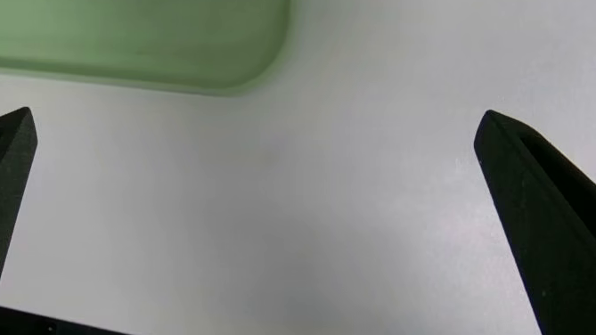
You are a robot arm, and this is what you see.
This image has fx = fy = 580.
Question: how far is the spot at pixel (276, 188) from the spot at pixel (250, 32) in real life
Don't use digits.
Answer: Three inches

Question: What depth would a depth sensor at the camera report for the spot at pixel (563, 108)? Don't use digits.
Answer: Eleven inches

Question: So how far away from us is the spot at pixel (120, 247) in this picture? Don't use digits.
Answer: Twelve inches

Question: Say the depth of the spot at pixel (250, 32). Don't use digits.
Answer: Eleven inches

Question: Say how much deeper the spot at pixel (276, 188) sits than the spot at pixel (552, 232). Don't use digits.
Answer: Seven inches

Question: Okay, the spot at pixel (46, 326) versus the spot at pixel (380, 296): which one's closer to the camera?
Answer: The spot at pixel (380, 296)

